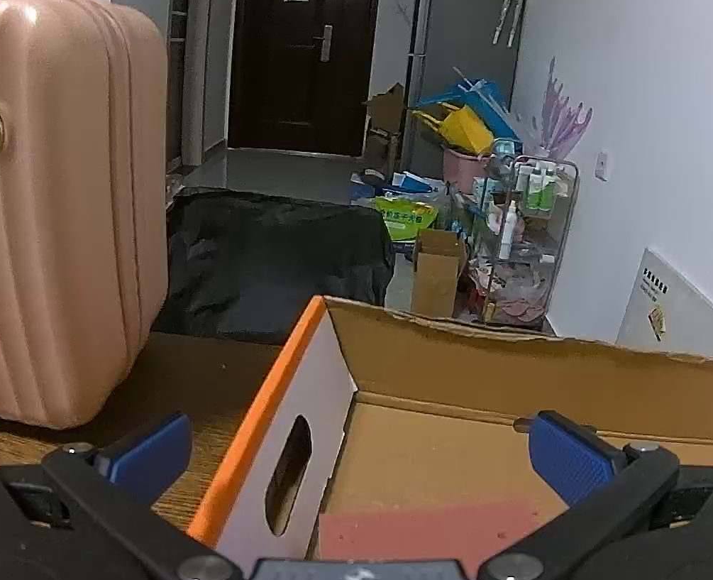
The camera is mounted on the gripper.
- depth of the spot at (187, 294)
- 1.052 m
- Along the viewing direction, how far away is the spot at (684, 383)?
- 0.293 m
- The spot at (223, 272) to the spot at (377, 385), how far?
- 0.801 m
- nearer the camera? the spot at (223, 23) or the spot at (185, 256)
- The spot at (185, 256)
